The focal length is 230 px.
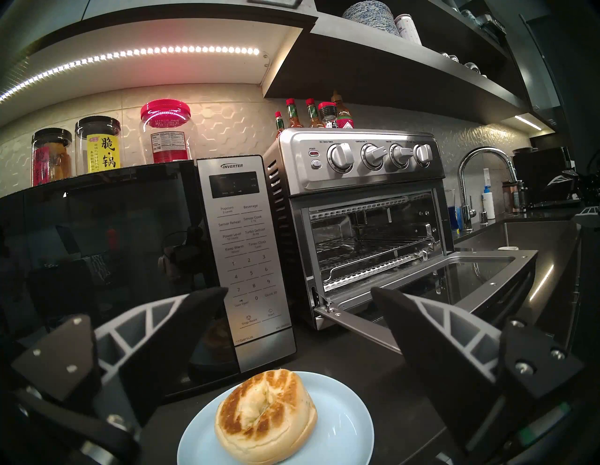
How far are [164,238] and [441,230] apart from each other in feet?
1.756

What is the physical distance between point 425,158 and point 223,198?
399mm

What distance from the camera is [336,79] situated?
2.185 ft

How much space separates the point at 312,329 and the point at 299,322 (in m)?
0.040

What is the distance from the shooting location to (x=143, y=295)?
248 mm

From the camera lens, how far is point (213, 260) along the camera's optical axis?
0.282m

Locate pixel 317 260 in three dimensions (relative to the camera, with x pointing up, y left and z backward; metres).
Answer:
(-0.047, -0.030, -0.363)

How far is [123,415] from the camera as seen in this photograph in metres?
0.050

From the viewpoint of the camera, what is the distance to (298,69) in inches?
23.22

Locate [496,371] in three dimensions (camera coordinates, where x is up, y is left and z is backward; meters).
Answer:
(-0.037, -0.052, -0.048)

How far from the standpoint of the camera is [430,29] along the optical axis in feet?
2.835

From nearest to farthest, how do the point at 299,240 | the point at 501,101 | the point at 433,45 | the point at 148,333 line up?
the point at 148,333, the point at 299,240, the point at 501,101, the point at 433,45

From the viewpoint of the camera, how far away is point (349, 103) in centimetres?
85.2

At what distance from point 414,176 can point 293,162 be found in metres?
0.261

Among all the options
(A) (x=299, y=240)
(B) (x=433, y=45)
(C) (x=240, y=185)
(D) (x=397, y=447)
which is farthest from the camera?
(B) (x=433, y=45)

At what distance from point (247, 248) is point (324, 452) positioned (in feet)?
0.769

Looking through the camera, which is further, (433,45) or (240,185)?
(433,45)

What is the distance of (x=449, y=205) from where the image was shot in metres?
1.070

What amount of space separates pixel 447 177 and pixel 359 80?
28.69 inches

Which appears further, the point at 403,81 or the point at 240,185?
the point at 403,81

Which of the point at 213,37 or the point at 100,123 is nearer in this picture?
the point at 100,123

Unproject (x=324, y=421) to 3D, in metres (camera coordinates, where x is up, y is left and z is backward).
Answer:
(-0.192, -0.026, -0.204)

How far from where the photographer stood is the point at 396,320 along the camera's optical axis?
9.0 centimetres
